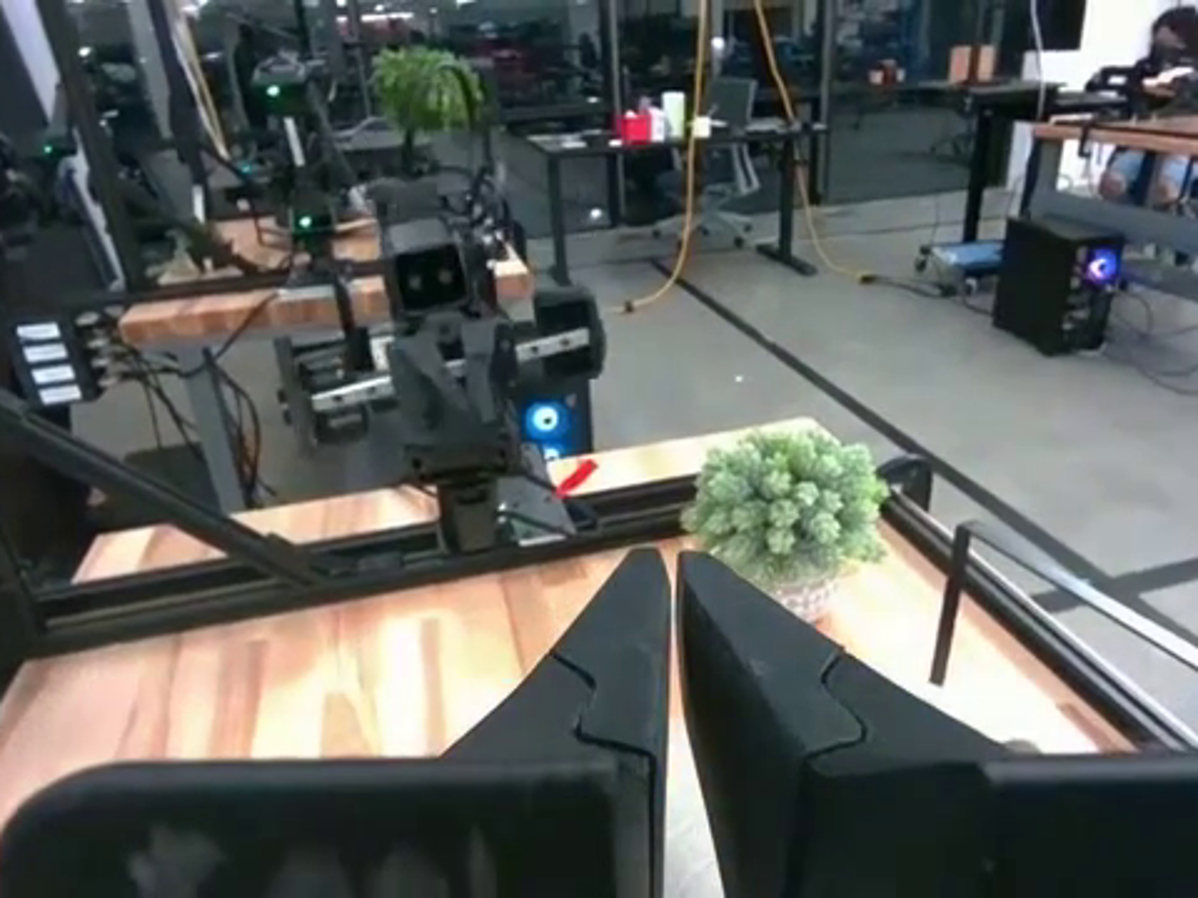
### Is the small fuzzy green plant @ (792, 495) small enough across to fit a 26 centimetres opening? Format: JSON
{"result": true}

### distance camera the small fuzzy green plant @ (792, 495)
In centimetres, please. Round it. Format: JSON
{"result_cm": 56}

